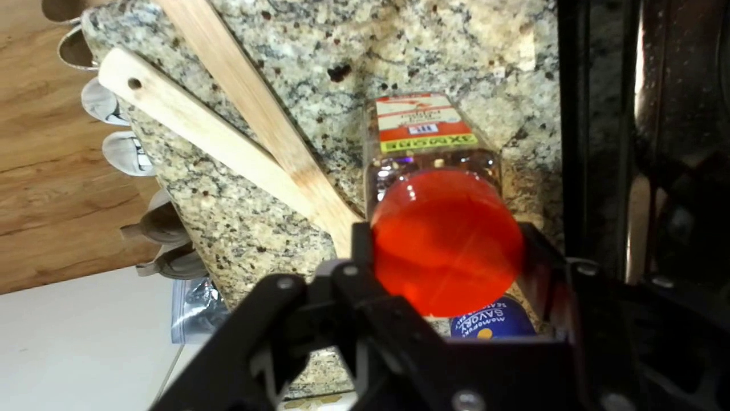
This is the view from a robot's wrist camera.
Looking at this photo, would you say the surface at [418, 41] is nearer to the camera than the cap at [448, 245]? Nope.
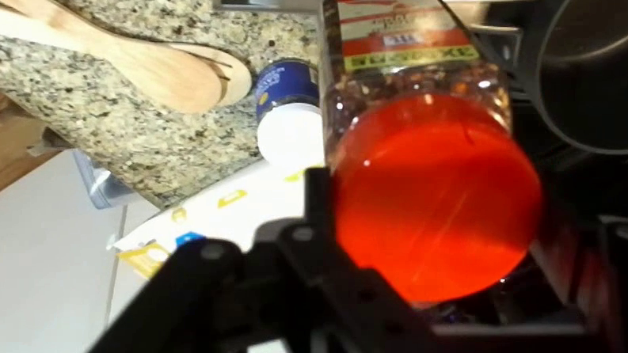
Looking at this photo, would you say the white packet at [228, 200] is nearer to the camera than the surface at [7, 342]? Yep.
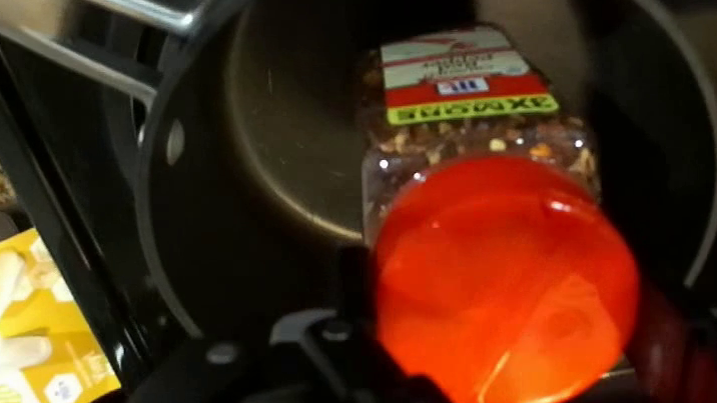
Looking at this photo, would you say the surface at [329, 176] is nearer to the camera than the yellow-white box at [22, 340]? Yep.
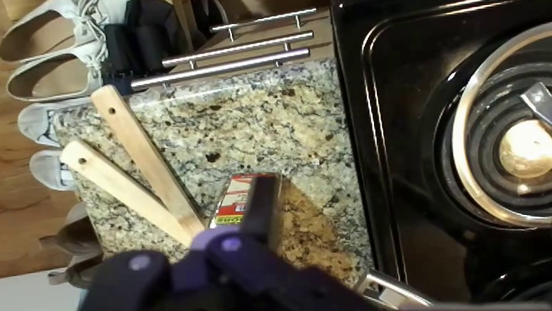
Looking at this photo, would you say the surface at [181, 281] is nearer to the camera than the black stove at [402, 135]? Yep.
